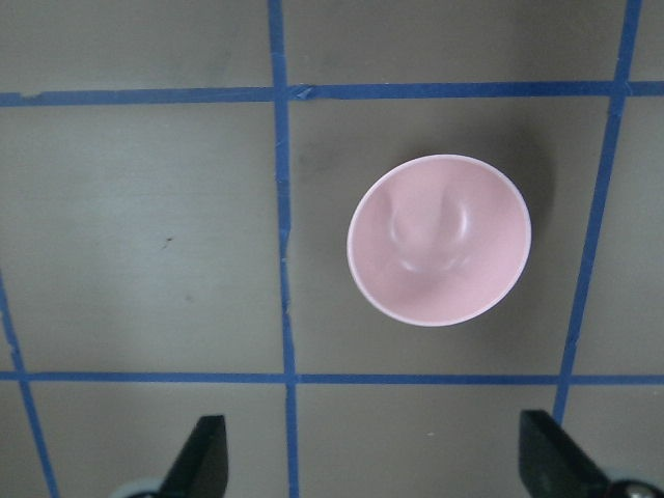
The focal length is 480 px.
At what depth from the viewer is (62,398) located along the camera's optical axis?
17.28 inches

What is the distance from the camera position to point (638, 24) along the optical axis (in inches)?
12.52

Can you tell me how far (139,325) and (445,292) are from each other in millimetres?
256

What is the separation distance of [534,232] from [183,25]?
297mm

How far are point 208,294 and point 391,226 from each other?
0.160 metres

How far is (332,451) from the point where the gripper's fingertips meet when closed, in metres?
0.318

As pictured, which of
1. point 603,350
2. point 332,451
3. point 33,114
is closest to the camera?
point 33,114

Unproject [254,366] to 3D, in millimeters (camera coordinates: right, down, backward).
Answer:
(-69, 102, -421)

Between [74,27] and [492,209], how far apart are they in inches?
12.40

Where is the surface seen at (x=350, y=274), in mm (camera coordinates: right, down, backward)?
(14, 19, -389)

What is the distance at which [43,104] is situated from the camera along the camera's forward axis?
34.8cm

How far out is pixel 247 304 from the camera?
1.313ft

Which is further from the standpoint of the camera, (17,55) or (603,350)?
(603,350)

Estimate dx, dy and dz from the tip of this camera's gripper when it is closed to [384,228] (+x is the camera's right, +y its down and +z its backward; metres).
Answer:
(0.026, -0.074, -0.204)

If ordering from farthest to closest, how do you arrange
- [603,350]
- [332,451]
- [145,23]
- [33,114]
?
[332,451] > [603,350] > [33,114] > [145,23]

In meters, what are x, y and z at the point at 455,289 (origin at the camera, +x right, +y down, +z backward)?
(0.091, 0.029, -0.358)

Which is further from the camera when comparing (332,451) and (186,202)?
(332,451)

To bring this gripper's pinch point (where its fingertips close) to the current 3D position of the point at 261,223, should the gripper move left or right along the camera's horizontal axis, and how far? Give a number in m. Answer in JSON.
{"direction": "left", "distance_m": 0.068}

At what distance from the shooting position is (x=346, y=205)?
36.9 cm

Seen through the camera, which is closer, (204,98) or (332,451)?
(204,98)

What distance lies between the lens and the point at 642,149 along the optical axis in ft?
1.136

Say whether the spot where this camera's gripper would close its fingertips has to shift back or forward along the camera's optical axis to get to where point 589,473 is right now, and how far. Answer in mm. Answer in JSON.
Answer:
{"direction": "back", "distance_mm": 50}

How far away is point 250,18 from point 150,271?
20.8 cm

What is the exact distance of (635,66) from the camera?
327 mm

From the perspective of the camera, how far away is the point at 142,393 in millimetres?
435

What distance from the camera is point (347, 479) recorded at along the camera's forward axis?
0.462m

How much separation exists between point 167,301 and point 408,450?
257 mm
